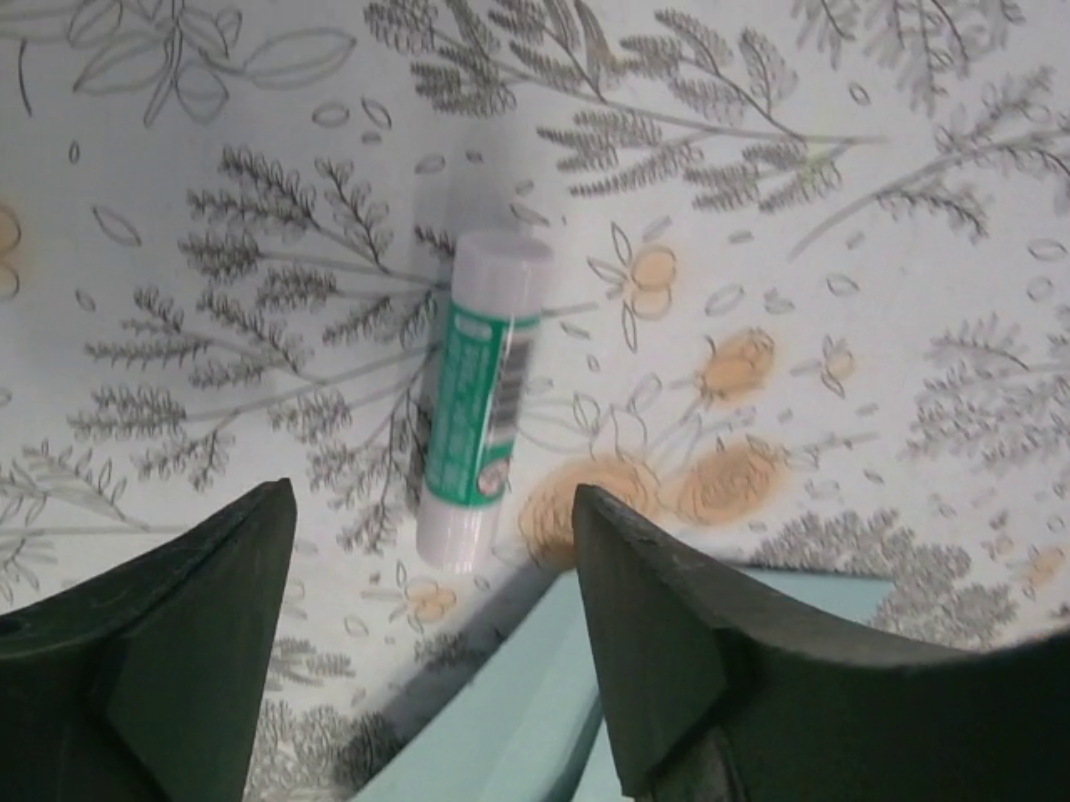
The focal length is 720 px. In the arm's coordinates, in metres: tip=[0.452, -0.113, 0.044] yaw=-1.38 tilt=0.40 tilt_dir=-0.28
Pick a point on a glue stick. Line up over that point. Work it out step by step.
Glue stick: pixel (504, 266)
Going straight down, the gripper lands at: (409, 426)
Offset right in the image ≈ 0.016 m
Offset up in the image ≈ 0.046 m
Image right, in the arm's axes = (cos(yaw), sin(yaw)) = (cos(-1.38), sin(-1.38)) = (0.190, -0.982)
Image up, in the arm's axes = (-sin(yaw), cos(yaw)) = (0.982, 0.190)
Move = offset right × image right + offset up × image up = 0.016 × (0.190, -0.982) + 0.046 × (0.982, 0.190) = (0.048, -0.007) m
Target = tip + move = (0.452, -0.113) + (0.048, -0.007) = (0.500, -0.120) m
Length of the move = √(0.048² + (-0.007)²) = 0.049 m
Already lined up (within 0.02 m)? 0.049 ≥ 0.02, so no
